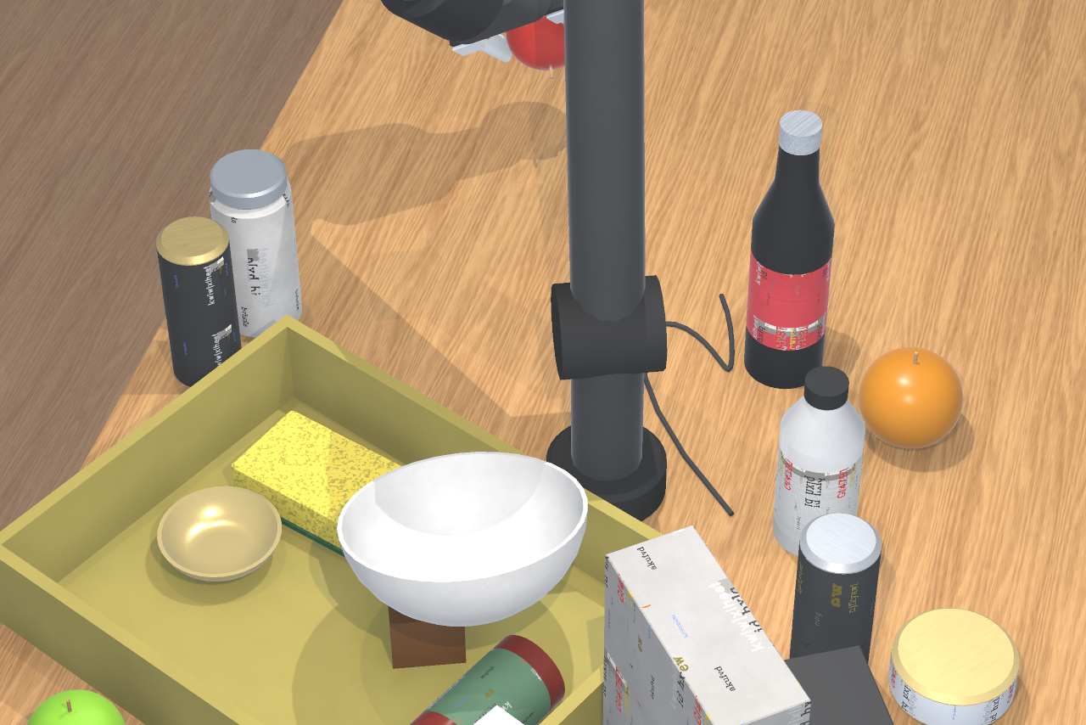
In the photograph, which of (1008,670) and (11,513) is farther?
(11,513)

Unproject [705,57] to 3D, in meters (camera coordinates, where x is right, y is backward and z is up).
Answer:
(0.141, -2.339, 0.265)

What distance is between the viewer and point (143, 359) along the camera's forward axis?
2.065 metres

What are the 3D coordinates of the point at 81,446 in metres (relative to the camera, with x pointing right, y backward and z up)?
(-0.513, -2.996, -0.094)

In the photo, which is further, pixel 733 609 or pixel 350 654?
pixel 350 654

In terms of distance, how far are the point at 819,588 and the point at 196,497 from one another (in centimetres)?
46.7

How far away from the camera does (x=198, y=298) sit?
1.971 m

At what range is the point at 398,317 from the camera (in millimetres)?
2098

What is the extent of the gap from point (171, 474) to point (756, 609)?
432 mm

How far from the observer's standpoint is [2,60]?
11.528 feet

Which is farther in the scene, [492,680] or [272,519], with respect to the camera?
[272,519]

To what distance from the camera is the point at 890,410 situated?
194.7 centimetres

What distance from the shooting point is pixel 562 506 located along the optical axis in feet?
5.971

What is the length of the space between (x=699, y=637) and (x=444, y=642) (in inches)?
11.63

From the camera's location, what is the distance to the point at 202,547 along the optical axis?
191.3 centimetres

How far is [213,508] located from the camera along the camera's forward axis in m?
1.931

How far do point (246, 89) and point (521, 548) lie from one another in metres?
1.737

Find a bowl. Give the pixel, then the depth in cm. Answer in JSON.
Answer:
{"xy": [464, 535], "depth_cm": 185.1}
